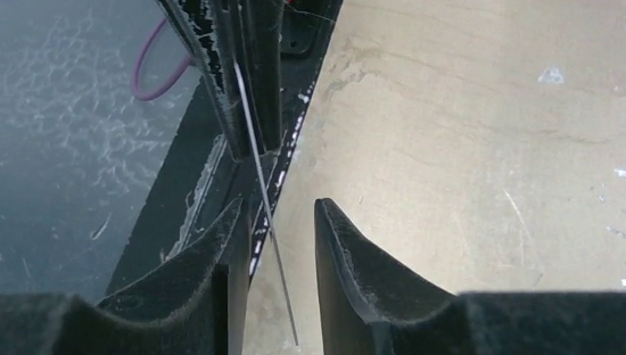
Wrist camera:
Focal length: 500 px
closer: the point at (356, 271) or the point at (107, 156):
The point at (356, 271).
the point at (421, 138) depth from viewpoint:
37.2 centimetres.
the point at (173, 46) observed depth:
47.5 centimetres.
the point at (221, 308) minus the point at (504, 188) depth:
-25.2 centimetres.
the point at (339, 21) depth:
44.3 centimetres.
